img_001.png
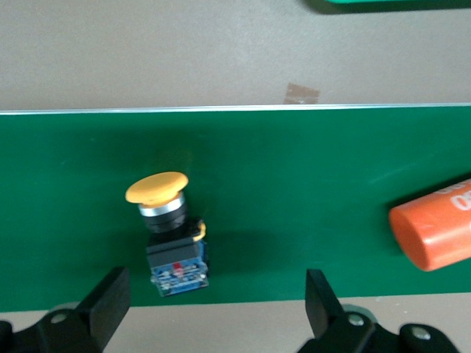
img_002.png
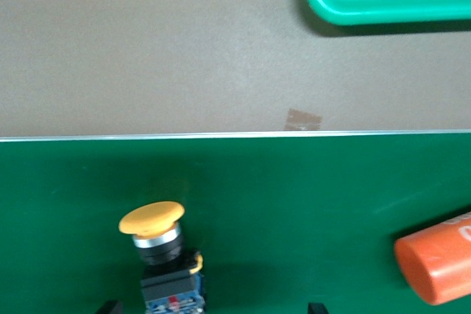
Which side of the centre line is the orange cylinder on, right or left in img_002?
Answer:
right
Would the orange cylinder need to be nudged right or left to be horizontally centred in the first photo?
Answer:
left
